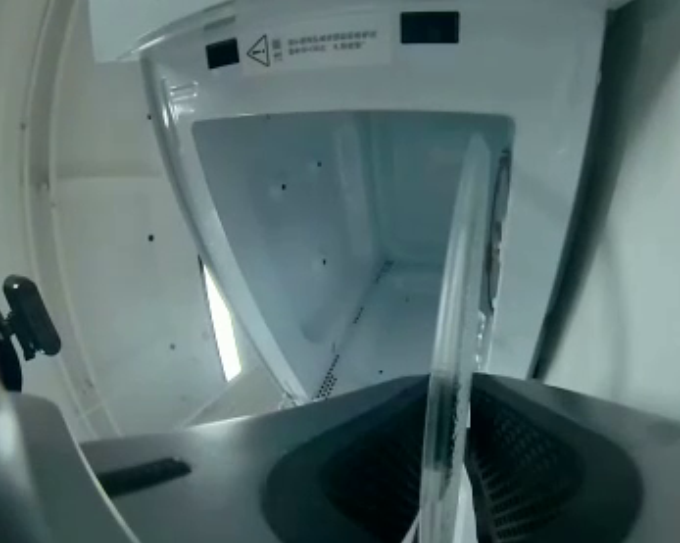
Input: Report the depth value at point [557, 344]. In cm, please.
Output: 16
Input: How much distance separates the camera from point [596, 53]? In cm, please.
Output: 6
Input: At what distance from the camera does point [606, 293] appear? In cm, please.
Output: 9
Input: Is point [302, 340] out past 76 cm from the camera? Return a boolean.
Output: False
